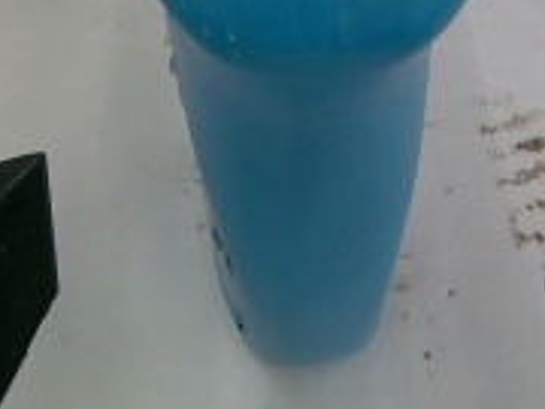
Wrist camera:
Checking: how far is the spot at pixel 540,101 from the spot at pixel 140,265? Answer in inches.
6.2 inches.
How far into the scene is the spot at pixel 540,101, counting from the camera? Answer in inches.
9.7 inches.
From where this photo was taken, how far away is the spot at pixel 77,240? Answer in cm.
22.7 centimeters.
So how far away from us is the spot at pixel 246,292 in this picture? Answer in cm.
16.4 centimeters.
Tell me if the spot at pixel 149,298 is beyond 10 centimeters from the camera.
Yep.
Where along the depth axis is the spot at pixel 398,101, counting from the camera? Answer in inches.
4.1 inches.
